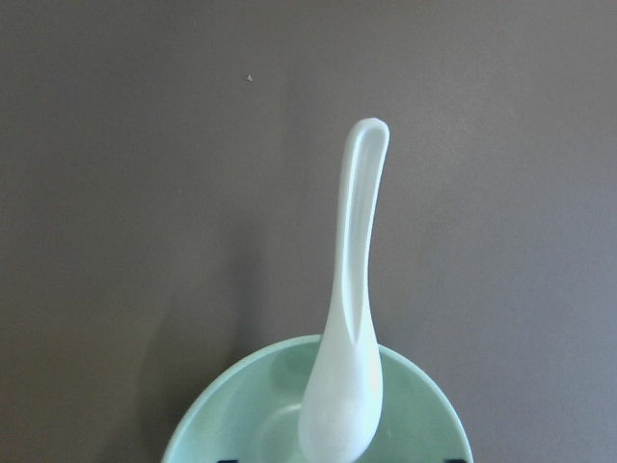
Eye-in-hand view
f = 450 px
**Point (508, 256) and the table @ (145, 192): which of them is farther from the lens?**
Point (508, 256)

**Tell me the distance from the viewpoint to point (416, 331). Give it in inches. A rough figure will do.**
10 inches

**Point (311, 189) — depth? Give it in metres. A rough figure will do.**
0.26 metres

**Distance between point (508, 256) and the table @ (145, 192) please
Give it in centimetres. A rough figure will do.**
22 centimetres

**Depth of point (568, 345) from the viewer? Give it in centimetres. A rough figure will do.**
28 centimetres

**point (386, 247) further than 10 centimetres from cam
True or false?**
True

